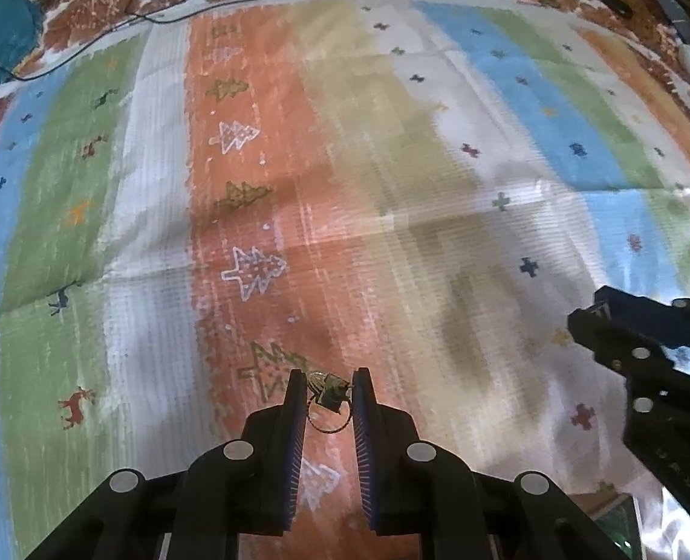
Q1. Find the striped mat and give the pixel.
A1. <262, 165>

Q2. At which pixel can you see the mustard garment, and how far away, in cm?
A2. I can't answer that: there isn't a mustard garment in the photo.

